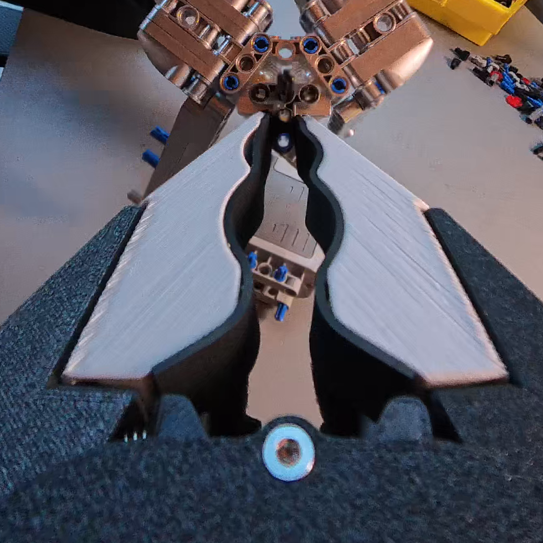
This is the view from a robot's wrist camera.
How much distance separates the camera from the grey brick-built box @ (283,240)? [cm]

Looks like 23.2 cm.

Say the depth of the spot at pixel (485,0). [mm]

Around 381 mm.

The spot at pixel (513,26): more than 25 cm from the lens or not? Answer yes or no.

yes

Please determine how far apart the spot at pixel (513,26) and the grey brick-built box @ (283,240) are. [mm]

About 473 mm, straight-line.

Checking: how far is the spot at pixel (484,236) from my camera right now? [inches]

12.0 in or so.

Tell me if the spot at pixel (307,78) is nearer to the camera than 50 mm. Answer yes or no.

no

